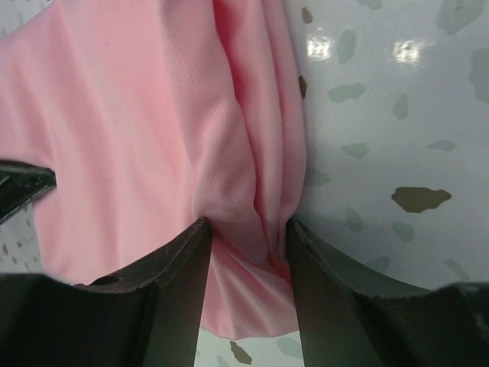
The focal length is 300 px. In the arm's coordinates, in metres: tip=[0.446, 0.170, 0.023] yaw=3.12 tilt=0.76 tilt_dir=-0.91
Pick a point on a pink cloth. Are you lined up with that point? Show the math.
Pink cloth: at (158, 106)
Where the gripper would land if lowered vertically: (247, 224)
Gap right in the picture ≈ -0.052 m
Gap up in the picture ≈ 0.055 m
Picture right, in the arm's axes = (cos(yaw), sin(yaw)) = (cos(3.12), sin(3.12)) = (-1.000, 0.022)
Picture up, in the arm's axes = (-sin(yaw), cos(yaw)) = (-0.022, -1.000)
Move = gap right × picture right + gap up × picture up = -0.052 × (-1.000, 0.022) + 0.055 × (-0.022, -1.000) = (0.051, -0.056) m
Goal = tip + move = (0.446, 0.170) + (0.051, -0.056) = (0.497, 0.114) m
Distance to move = √(0.051² + (-0.056)²) = 0.076 m
Lined up (within 0.02 m)? 0.076 ≥ 0.02, so no
